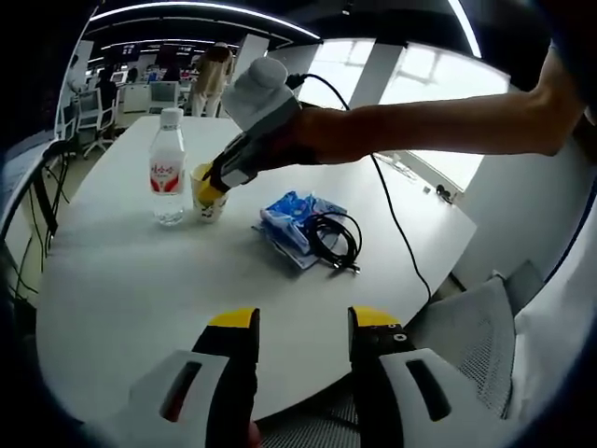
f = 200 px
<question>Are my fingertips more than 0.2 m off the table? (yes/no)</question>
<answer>no</answer>
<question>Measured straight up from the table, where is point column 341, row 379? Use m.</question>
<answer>0.000 m</answer>
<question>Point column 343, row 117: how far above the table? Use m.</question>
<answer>0.211 m</answer>
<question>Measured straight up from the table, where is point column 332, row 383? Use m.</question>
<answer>0.000 m</answer>
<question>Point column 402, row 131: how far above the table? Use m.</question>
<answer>0.225 m</answer>
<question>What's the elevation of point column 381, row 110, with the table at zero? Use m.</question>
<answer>0.235 m</answer>
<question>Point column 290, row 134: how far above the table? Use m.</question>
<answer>0.174 m</answer>
